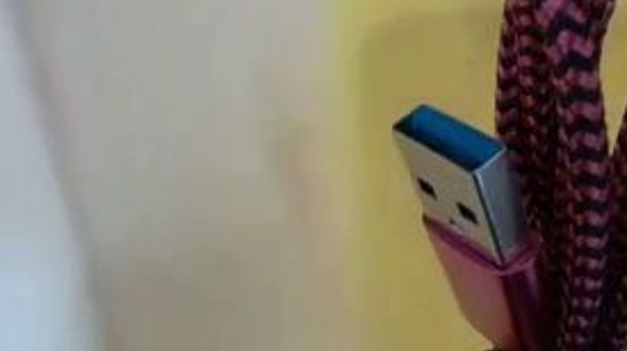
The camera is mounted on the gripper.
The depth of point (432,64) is 17 centimeters.
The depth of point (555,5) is 7 centimeters.
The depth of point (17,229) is 16 centimeters.
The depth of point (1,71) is 16 centimeters.
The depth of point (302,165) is 17 centimeters.
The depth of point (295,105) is 17 centimeters.
